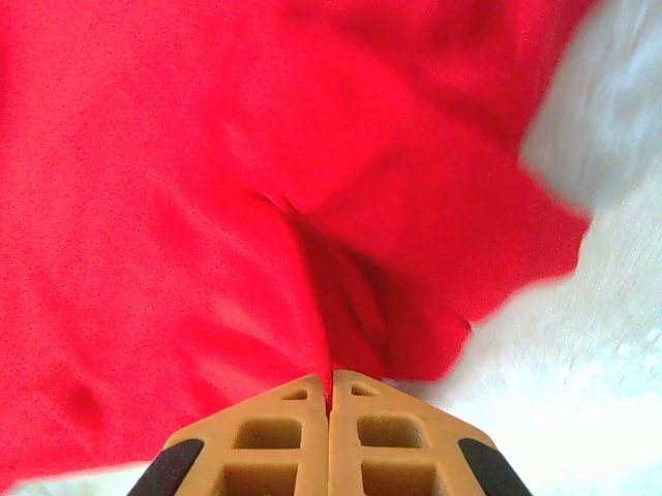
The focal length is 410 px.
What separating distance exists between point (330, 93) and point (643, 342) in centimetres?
14.3

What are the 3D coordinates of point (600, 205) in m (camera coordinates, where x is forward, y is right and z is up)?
(0.139, 0.094, 0.014)

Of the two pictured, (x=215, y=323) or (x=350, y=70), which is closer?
(x=350, y=70)

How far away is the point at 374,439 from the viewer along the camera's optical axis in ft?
0.241

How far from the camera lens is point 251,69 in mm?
169

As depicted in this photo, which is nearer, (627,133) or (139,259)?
(627,133)

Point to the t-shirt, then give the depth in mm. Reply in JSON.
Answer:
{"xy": [207, 207], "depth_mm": 190}

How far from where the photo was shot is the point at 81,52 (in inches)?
7.73

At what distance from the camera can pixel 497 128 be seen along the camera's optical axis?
14.8 cm

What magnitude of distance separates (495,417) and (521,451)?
0.015 m

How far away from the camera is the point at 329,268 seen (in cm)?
16.5

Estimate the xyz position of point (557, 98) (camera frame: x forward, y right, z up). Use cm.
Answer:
(14.2, 8.0, 5.1)

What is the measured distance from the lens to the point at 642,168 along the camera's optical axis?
0.132 meters

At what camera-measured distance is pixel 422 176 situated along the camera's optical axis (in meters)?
0.156

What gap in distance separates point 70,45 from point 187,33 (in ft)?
0.223

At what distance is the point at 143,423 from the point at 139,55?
199mm

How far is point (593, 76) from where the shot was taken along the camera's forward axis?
0.135 meters

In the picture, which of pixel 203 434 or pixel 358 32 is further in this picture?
pixel 358 32
